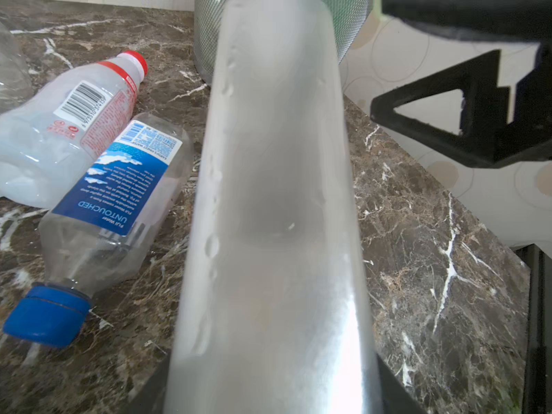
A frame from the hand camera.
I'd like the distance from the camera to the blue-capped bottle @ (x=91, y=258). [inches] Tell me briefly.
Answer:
It's about 5.0 inches away.
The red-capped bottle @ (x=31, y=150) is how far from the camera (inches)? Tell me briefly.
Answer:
The depth is 5.3 inches.
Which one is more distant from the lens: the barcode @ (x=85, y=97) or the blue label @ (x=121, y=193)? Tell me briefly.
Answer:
I'd go with the barcode.
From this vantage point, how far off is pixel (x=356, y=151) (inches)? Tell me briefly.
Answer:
That's 15.0 inches.
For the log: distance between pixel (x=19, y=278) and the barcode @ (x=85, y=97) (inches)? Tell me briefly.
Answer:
5.1 inches
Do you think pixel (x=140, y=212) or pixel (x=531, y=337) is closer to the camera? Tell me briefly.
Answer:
pixel (x=140, y=212)
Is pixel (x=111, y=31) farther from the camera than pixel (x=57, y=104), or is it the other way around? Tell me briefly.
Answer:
It would be pixel (x=111, y=31).
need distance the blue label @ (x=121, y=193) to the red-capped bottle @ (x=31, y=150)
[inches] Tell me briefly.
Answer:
I'd say 2.1 inches.
